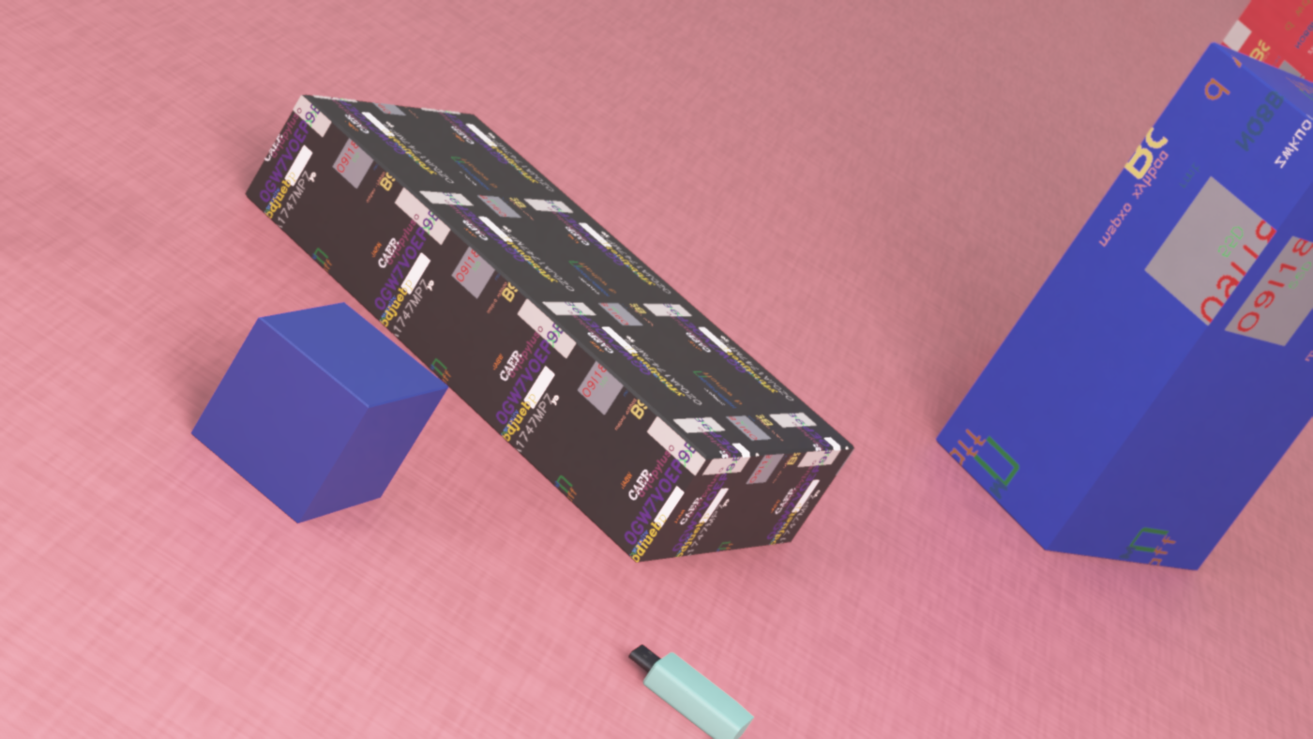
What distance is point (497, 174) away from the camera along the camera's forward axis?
0.84 m

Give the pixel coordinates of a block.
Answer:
(318, 410)

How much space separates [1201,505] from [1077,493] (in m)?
0.07

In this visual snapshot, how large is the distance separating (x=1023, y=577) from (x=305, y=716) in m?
0.38

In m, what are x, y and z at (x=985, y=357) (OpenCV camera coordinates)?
(0.131, -0.005, 1.107)

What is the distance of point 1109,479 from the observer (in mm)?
940

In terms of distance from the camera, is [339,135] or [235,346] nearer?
[235,346]

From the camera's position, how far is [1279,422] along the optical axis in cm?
98.4

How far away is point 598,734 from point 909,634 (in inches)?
7.18

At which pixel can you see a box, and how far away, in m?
(549, 328), 0.765 m

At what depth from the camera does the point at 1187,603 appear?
38.71 inches

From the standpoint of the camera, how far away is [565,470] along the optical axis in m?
0.76

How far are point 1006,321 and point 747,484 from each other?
1.386 feet

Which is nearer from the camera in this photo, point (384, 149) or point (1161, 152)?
point (384, 149)

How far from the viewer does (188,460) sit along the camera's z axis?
2.165ft

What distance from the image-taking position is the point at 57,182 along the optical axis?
756mm

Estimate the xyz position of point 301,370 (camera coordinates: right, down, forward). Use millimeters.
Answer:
(-84, 0, 657)

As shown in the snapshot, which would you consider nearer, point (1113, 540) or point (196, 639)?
point (196, 639)

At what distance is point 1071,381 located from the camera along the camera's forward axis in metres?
0.95
